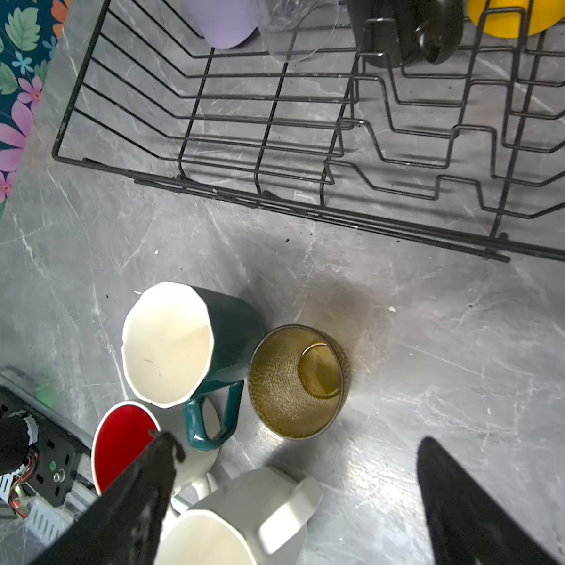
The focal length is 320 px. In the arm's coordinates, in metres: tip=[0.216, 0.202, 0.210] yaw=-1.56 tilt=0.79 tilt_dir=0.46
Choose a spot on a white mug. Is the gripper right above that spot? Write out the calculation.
White mug: pixel (243, 526)
Going straight down, the gripper lands at: (380, 384)
Gap right in the image ≈ -0.073 m
Gap up in the image ≈ -0.070 m
Image right, in the arm's axes = (cos(yaw), sin(yaw)) = (cos(-1.56), sin(-1.56)) = (0.011, -1.000)
Image up, in the arm's axes = (-sin(yaw), cos(yaw)) = (1.000, 0.011)
Move = gap right × image right + gap up × image up = -0.073 × (0.011, -1.000) + (-0.070) × (1.000, 0.011) = (-0.071, 0.072) m
Target = tip + move = (0.216, 0.202) + (-0.071, 0.072) = (0.145, 0.274) m
Length of the move = √((-0.071)² + 0.072²) = 0.101 m
Lined up (within 0.02 m)? 0.101 ≥ 0.02, so no
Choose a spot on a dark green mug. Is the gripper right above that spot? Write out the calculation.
Dark green mug: pixel (192, 332)
Going straight down, the gripper lands at: (380, 384)
Gap right in the image ≈ -0.156 m
Gap up in the image ≈ 0.043 m
Image right, in the arm's axes = (cos(yaw), sin(yaw)) = (cos(-1.56), sin(-1.56)) = (0.011, -1.000)
Image up, in the arm's axes = (-sin(yaw), cos(yaw)) = (1.000, 0.011)
Move = gap right × image right + gap up × image up = -0.156 × (0.011, -1.000) + 0.043 × (1.000, 0.011) = (0.041, 0.156) m
Target = tip + move = (0.216, 0.202) + (0.041, 0.156) = (0.257, 0.358) m
Length of the move = √(0.041² + 0.156²) = 0.161 m
Lined up (within 0.02 m)? 0.161 ≥ 0.02, so no
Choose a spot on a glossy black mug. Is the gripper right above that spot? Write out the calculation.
Glossy black mug: pixel (409, 30)
Going straight down, the gripper lands at: (380, 384)
Gap right in the image ≈ 0.049 m
Gap up in the image ≈ 0.255 m
Image right, in the arm's axes = (cos(yaw), sin(yaw)) = (cos(-1.56), sin(-1.56)) = (0.011, -1.000)
Image up, in the arm's axes = (-sin(yaw), cos(yaw)) = (1.000, 0.011)
Move = gap right × image right + gap up × image up = 0.049 × (0.011, -1.000) + 0.255 × (1.000, 0.011) = (0.256, -0.046) m
Target = tip + move = (0.216, 0.202) + (0.256, -0.046) = (0.472, 0.156) m
Length of the move = √(0.256² + (-0.046)²) = 0.260 m
Lined up (within 0.02 m)? 0.260 ≥ 0.02, so no
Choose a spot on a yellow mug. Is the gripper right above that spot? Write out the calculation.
Yellow mug: pixel (503, 24)
Going straight down, the gripper lands at: (380, 384)
Gap right in the image ≈ 0.115 m
Gap up in the image ≈ 0.253 m
Image right, in the arm's axes = (cos(yaw), sin(yaw)) = (cos(-1.56), sin(-1.56)) = (0.011, -1.000)
Image up, in the arm's axes = (-sin(yaw), cos(yaw)) = (1.000, 0.011)
Move = gap right × image right + gap up × image up = 0.115 × (0.011, -1.000) + 0.253 × (1.000, 0.011) = (0.254, -0.112) m
Target = tip + move = (0.216, 0.202) + (0.254, -0.112) = (0.470, 0.090) m
Length of the move = √(0.254² + (-0.112)²) = 0.278 m
Lined up (within 0.02 m)? 0.278 ≥ 0.02, so no
